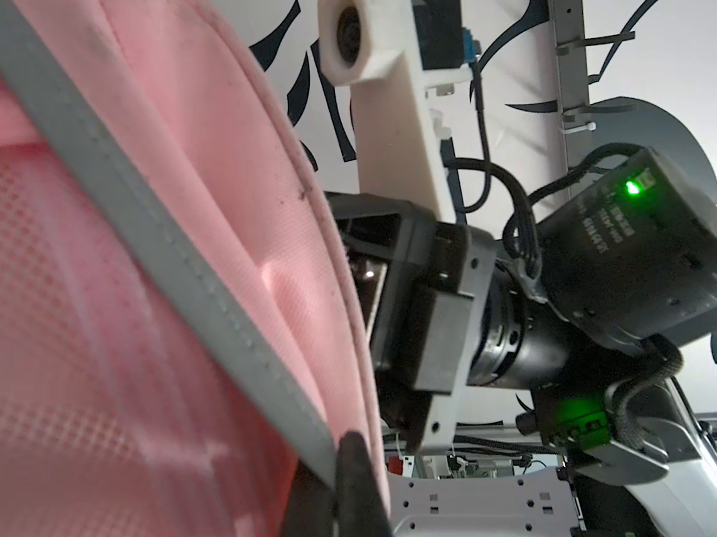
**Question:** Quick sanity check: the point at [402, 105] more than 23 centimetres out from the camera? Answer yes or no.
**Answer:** No.

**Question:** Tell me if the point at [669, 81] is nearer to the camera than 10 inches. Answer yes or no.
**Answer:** No.

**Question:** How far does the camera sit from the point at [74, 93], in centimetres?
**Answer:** 6.5 centimetres.

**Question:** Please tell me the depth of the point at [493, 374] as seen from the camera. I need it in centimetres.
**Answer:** 17.9 centimetres.

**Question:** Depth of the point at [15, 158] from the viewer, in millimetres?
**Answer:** 64 millimetres.

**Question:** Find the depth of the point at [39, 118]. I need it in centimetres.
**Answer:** 6.3 centimetres.

